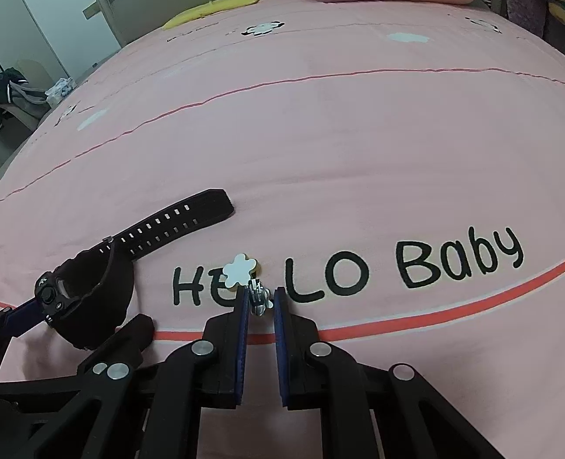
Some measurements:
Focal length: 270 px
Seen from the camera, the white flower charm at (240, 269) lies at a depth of 132mm.
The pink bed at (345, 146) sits 176mm from the camera.
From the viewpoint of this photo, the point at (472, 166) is 145mm away.
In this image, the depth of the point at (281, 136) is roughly 196mm.
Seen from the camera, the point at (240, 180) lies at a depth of 176mm.
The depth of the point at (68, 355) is 123mm.
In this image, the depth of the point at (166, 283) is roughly 140mm.
